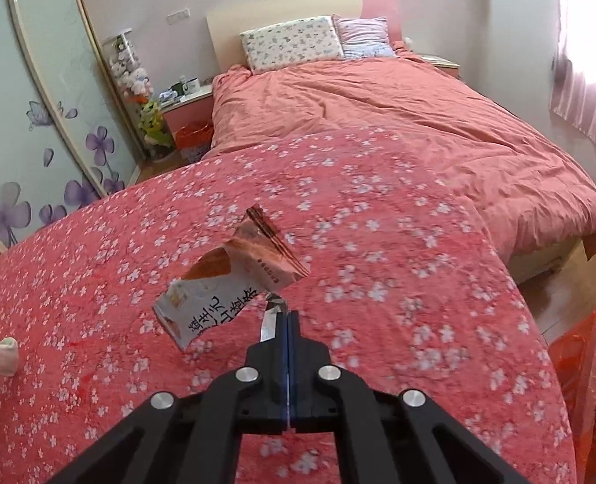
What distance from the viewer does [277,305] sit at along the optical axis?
131mm

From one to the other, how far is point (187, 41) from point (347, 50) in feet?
3.946

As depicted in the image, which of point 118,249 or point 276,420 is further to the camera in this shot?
point 118,249

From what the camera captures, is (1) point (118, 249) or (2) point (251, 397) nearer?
(2) point (251, 397)

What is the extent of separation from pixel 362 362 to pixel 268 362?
7.2 centimetres

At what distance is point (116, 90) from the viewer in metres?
1.555

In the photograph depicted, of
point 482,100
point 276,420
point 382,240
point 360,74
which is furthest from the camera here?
point 360,74

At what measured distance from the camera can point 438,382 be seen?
0.118 metres

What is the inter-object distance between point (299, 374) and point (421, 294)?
0.358ft

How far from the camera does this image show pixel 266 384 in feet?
0.245

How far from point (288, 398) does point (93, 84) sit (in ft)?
7.462

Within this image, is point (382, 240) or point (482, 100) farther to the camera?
point (482, 100)

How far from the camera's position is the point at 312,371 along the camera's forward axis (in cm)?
8.2

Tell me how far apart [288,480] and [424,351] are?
3.98 inches

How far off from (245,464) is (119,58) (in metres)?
2.273

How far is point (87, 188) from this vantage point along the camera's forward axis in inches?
50.19

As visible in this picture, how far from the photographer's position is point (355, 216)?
0.208 metres

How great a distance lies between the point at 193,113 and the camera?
5.440 feet

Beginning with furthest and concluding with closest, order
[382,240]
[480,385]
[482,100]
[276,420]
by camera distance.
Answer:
[482,100] > [382,240] > [480,385] > [276,420]

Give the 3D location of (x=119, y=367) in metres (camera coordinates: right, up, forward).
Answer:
(-0.124, -0.086, 0.144)

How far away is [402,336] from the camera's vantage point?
0.140 meters

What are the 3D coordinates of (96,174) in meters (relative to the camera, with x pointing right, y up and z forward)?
(-1.288, 0.461, 1.350)

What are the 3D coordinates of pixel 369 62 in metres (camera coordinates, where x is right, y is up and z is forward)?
(0.486, 1.208, 1.480)
